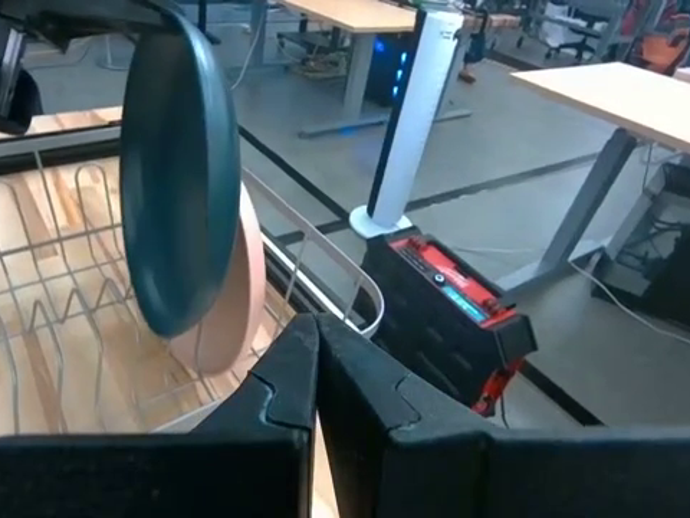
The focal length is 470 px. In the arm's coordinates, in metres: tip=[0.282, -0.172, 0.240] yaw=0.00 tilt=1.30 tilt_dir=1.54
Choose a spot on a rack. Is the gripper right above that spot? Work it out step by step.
Rack: at (0, 344)
Where the gripper would land: below the picture
Offset right in the picture: about -0.231 m
Offset up in the picture: about 0.203 m
Picture right, in the arm's axes = (cos(yaw), sin(yaw)) = (cos(0.00), sin(0.00)) = (1.000, 0.000)
Picture up, in the arm's axes = (-sin(yaw), cos(yaw)) = (0.000, 1.000)
Move = offset right * picture right + offset up * picture up = -0.231 * (1.000, 0.000) + 0.203 * (0.000, 1.000) = (-0.231, 0.203) m
Target = tip + move = (0.282, -0.172) + (-0.231, 0.203) = (0.051, 0.031) m
Length of the move = sqrt((-0.231)^2 + 0.203^2) = 0.308 m
Lined up (within 0.02 m)? 0.308 >= 0.02, so no
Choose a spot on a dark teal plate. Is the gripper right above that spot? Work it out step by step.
Dark teal plate: at (178, 127)
Where the gripper would land: below the picture
Offset right in the picture: about -0.076 m
Offset up in the picture: about 0.220 m
Picture right, in the arm's axes = (cos(yaw), sin(yaw)) = (cos(0.00), sin(0.00)) = (1.000, 0.000)
Picture up, in the arm's axes = (-sin(yaw), cos(yaw)) = (0.000, 1.000)
Move = offset right * picture right + offset up * picture up = -0.076 * (1.000, 0.000) + 0.220 * (0.000, 1.000) = (-0.076, 0.220) m
Target = tip + move = (0.282, -0.172) + (-0.076, 0.220) = (0.206, 0.048) m
Length of the move = sqrt((-0.076)^2 + 0.220^2) = 0.233 m
Lined up (within 0.02 m)? 0.233 >= 0.02, so no
